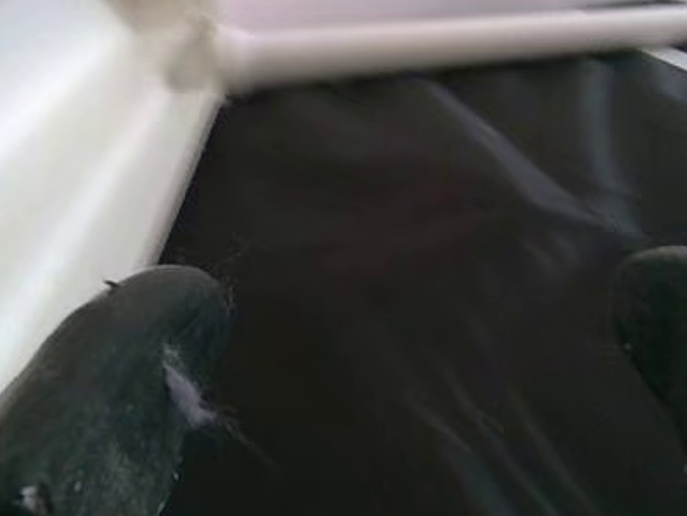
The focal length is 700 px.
How far away does the spot at x=416, y=475 sit from the point where this was shot? [centimetres] Number only.
21.5
What's the distance to the spot at x=218, y=341 from the camera position? [centimetres] Number only.
9.5
I'd like the distance from the camera to the spot at x=656, y=371. [centimetres] Number only.
9.0
Determine whether the spot at x=203, y=300 is positioned at a distance of less than 5 cm from the camera. (Y/N)
N
